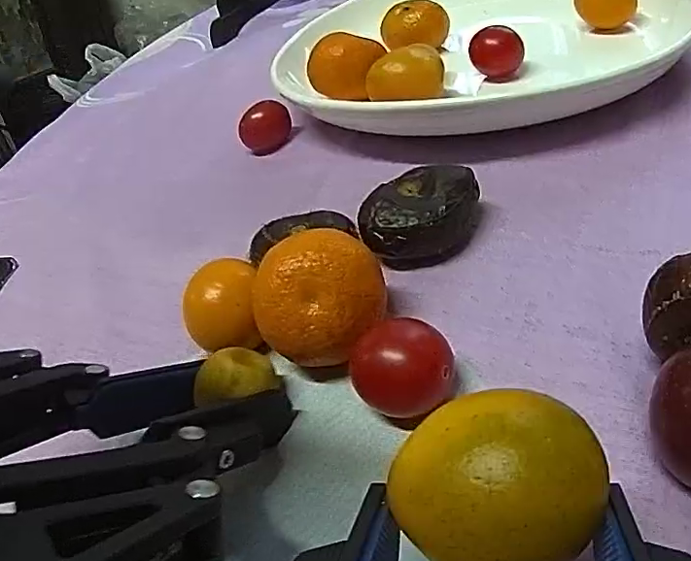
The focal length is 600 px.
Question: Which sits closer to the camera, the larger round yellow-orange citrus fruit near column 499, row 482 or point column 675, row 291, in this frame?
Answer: the larger round yellow-orange citrus fruit near column 499, row 482

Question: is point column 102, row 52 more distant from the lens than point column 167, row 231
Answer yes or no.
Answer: yes

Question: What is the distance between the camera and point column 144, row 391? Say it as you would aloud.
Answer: eighteen centimetres

